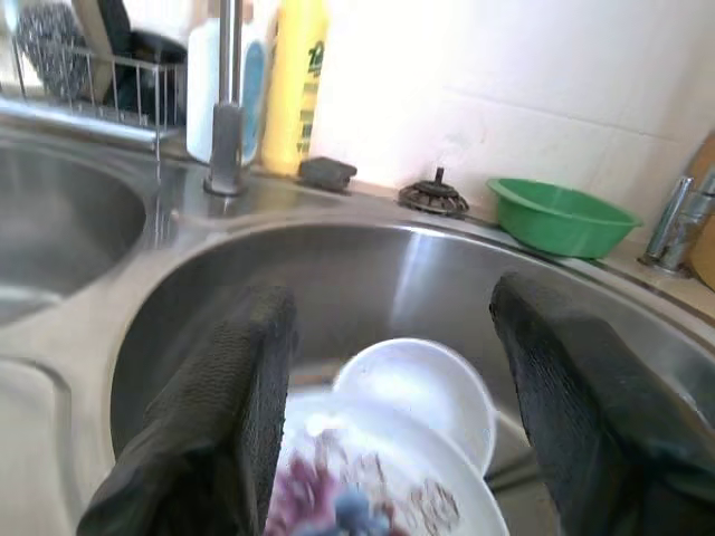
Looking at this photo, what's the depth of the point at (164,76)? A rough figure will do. About 0.43 m
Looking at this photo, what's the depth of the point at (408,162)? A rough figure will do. About 0.52 m
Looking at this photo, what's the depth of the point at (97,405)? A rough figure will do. About 0.17 m
